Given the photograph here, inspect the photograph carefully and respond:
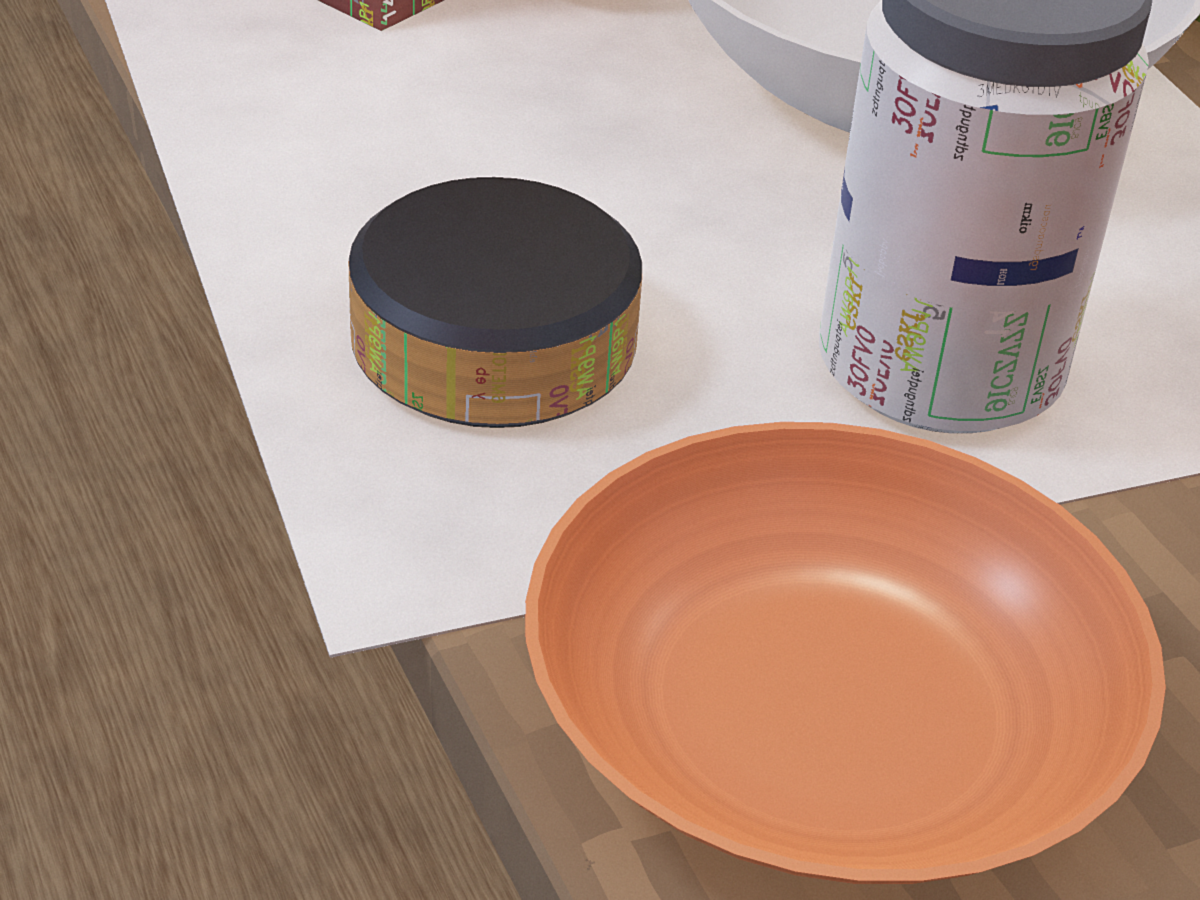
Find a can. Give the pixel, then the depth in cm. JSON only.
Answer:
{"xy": [494, 301], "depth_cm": 56.2}

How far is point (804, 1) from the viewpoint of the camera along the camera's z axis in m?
0.764

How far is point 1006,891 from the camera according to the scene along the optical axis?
0.461m

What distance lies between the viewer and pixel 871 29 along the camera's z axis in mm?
537

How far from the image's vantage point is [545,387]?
0.564m

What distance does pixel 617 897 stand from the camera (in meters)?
0.453

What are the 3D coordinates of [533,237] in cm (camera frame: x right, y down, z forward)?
(-1.9, -6.2, 58.7)

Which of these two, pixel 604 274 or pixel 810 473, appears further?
pixel 604 274

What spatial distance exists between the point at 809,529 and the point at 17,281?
4.539 ft

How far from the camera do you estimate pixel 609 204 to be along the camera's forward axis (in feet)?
2.187

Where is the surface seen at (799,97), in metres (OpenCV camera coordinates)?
(0.066, -0.117, 0.672)

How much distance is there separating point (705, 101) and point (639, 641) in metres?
0.279

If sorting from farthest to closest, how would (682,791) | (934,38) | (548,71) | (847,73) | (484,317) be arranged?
(548,71) → (847,73) → (484,317) → (934,38) → (682,791)

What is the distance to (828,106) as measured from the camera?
66.6 cm

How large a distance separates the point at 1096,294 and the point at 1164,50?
3.51 inches

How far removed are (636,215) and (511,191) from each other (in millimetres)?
69

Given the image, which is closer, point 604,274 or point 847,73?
point 604,274

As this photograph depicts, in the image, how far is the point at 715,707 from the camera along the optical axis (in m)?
0.492
